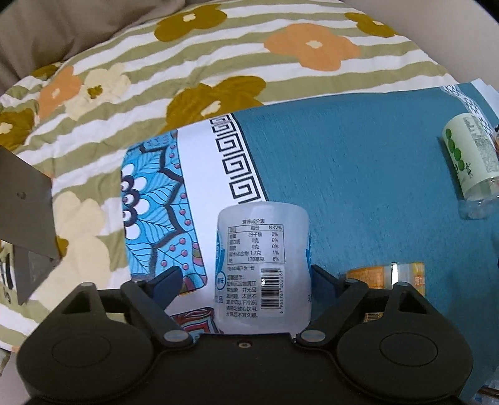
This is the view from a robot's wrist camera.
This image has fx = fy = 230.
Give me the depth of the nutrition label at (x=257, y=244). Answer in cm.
approx. 11.9 centimetres
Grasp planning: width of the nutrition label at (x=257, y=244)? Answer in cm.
approx. 2.1 centimetres
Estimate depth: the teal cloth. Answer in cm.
approx. 19.9 centimetres
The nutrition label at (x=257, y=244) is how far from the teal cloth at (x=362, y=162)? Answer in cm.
approx. 14.9 centimetres
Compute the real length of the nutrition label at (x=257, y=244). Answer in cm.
approx. 2.9 centimetres
